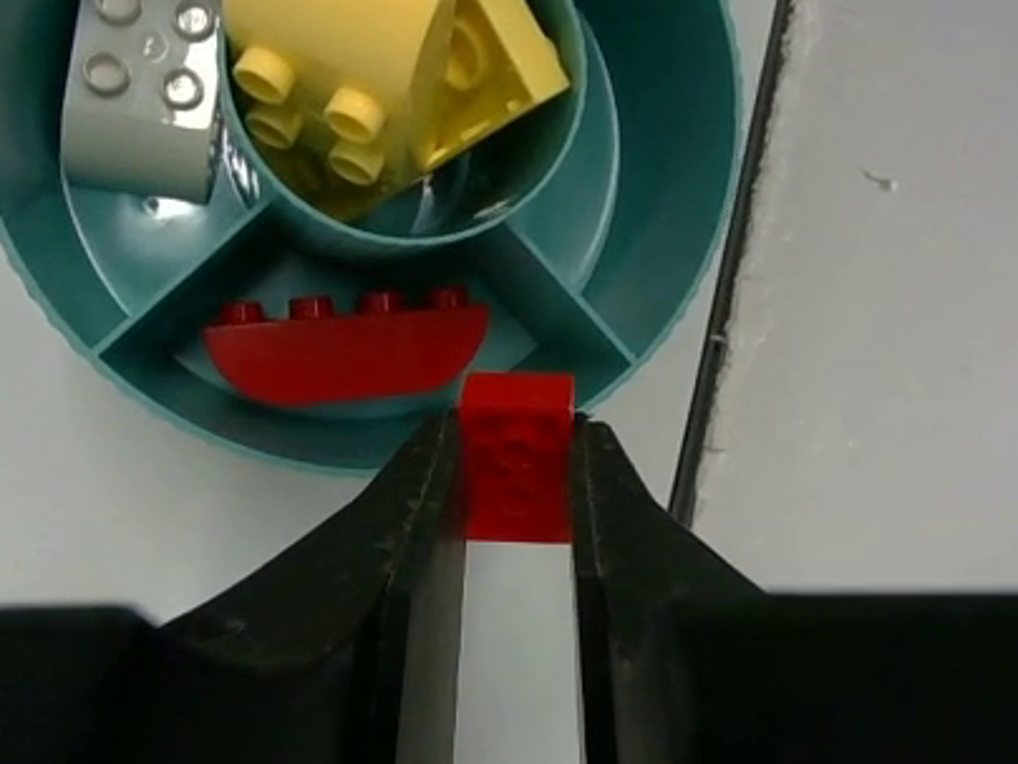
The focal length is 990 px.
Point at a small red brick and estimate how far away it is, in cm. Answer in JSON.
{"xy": [515, 442], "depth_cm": 14.1}
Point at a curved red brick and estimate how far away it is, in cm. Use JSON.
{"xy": [348, 346], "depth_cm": 21.8}
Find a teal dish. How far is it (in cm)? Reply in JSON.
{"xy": [661, 44], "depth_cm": 23.1}
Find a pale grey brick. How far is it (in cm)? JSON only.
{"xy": [144, 86], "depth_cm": 21.8}
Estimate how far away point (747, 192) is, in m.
0.311
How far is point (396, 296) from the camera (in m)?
0.227
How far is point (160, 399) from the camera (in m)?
0.180
